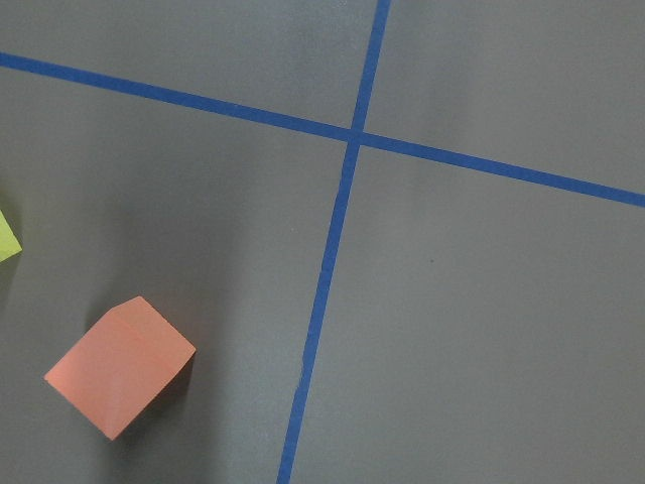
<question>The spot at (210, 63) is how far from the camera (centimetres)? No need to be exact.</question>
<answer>about 35 cm</answer>
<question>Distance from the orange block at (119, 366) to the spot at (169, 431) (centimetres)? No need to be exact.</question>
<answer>about 11 cm</answer>
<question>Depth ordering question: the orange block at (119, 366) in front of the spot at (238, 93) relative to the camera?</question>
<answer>yes</answer>
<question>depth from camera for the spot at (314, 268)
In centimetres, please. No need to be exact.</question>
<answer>about 36 cm</answer>
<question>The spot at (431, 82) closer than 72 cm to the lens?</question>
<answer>yes</answer>
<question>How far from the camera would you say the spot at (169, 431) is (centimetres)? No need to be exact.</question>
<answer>about 36 cm</answer>
